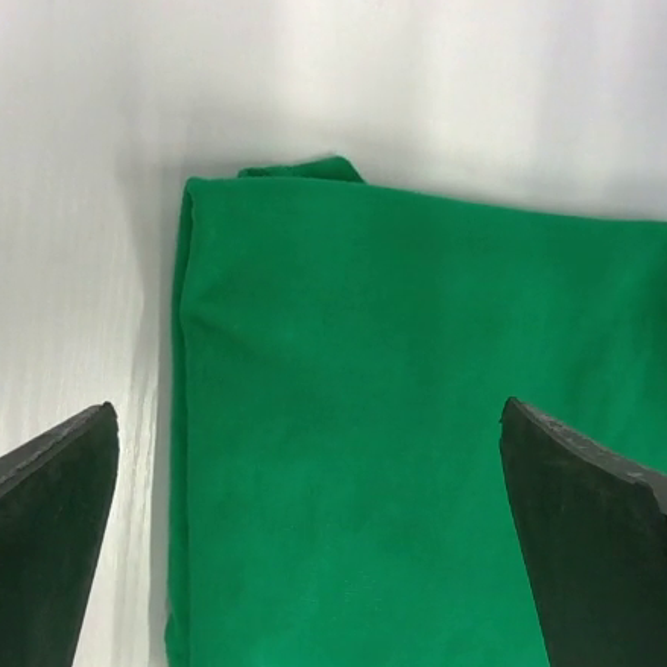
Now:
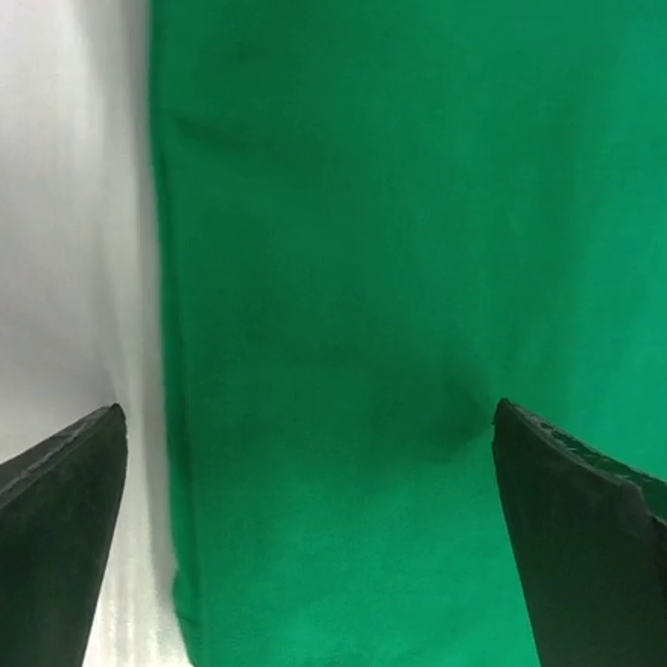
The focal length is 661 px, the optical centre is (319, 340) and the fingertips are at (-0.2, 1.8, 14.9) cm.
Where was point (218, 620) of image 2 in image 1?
[201, 649]
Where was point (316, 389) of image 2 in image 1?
[273, 482]
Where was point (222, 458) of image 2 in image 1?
[206, 528]
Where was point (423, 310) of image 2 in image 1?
[346, 433]
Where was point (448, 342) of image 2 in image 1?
[358, 448]
